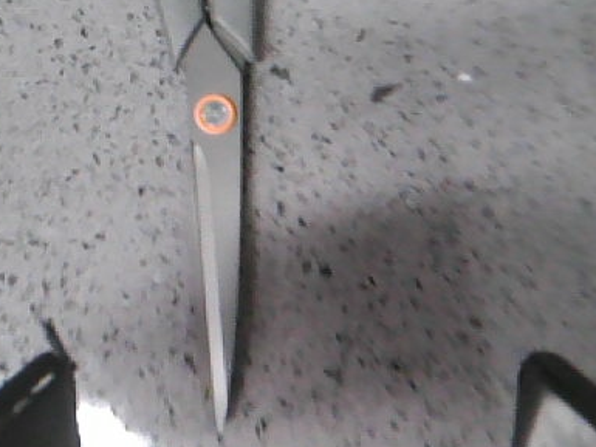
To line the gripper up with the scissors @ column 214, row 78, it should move 2.4 cm left and 2.9 cm up.
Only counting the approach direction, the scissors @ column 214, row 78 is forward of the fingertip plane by 10.8 cm.
